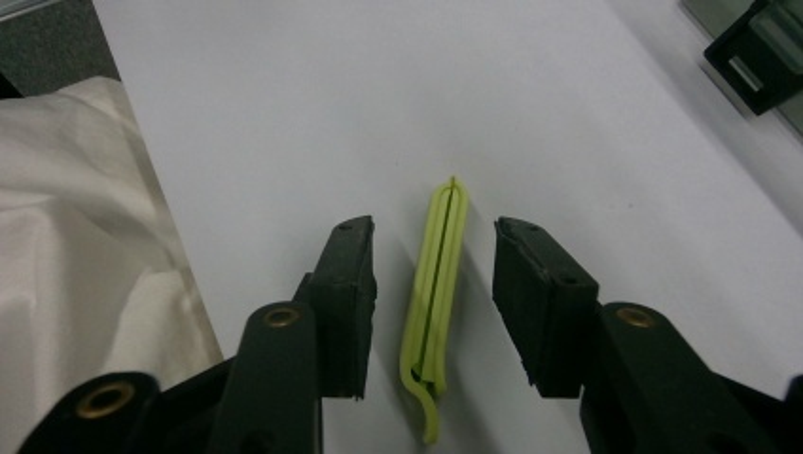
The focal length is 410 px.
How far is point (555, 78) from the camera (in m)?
0.137
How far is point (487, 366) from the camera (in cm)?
11.0
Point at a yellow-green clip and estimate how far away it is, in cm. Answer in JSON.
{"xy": [432, 292], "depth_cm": 10.5}
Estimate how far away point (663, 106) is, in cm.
13.3
